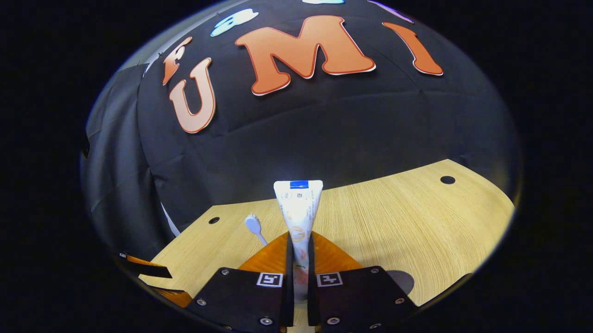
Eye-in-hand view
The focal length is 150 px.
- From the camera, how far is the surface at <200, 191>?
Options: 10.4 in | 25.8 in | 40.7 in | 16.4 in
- 25.8 in
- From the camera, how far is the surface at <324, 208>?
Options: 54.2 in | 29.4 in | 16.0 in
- 16.0 in
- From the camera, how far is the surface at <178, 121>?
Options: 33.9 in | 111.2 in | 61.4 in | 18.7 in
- 18.7 in
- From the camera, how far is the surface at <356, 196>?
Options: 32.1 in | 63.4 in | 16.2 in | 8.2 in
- 16.2 in
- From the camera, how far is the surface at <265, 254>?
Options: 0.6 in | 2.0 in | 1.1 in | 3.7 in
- 3.7 in
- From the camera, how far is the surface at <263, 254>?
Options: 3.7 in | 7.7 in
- 3.7 in
